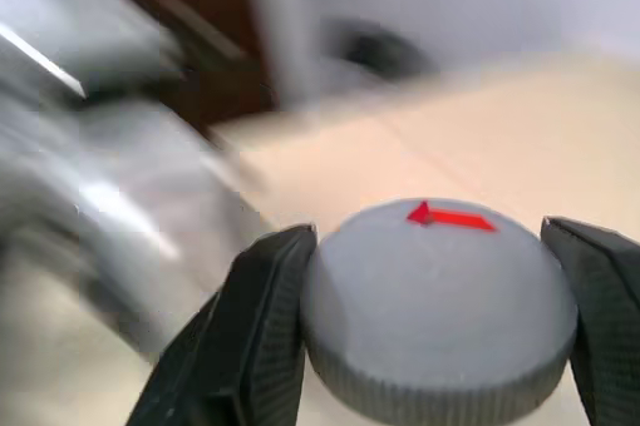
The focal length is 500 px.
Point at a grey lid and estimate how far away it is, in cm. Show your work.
Location: (437, 313)
Opposite edges: (303, 296), (574, 336)
Size in the image = sqrt((574 - 303)^2 + (336 - 296)^2) = 274 px
Physical size ≈ 4.5 cm
Depth = focal length * physical size / size in the image = 500 * 4.5 / 274 = 8.2 cm
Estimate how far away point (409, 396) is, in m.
0.07
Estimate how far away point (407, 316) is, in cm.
8.0
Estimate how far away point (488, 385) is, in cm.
7.0
